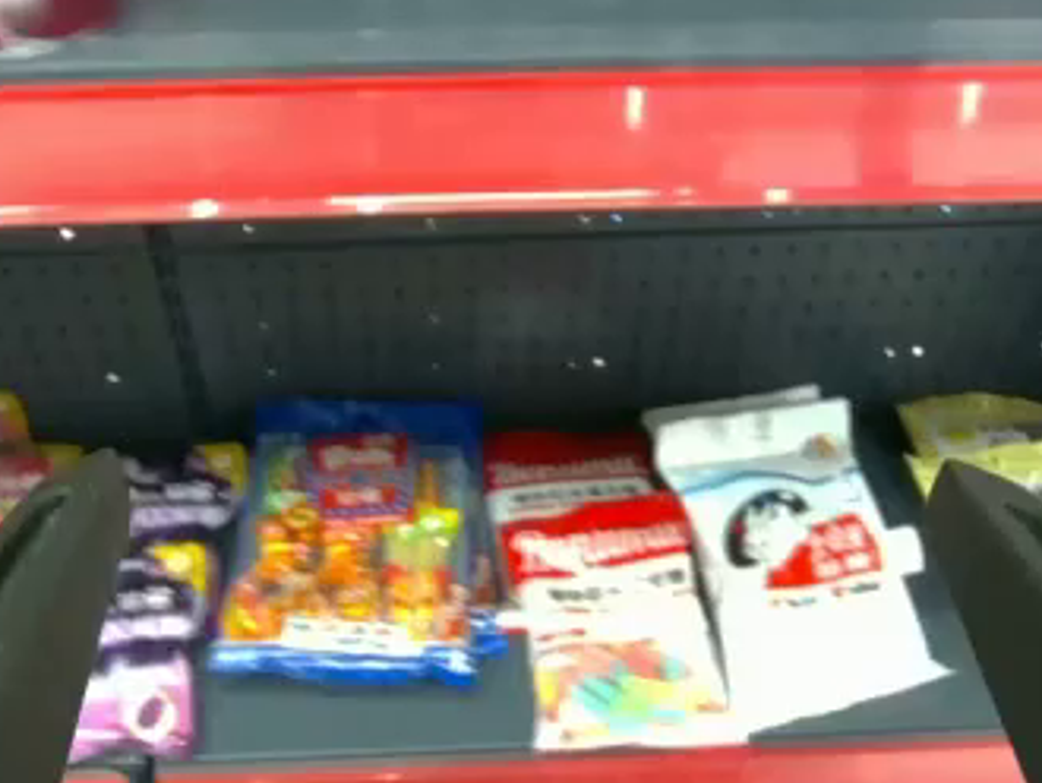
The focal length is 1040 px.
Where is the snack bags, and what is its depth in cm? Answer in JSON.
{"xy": [364, 538], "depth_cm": 67.2}
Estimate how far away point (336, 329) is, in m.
0.716
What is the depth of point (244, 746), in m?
0.603
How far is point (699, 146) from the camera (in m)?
0.312
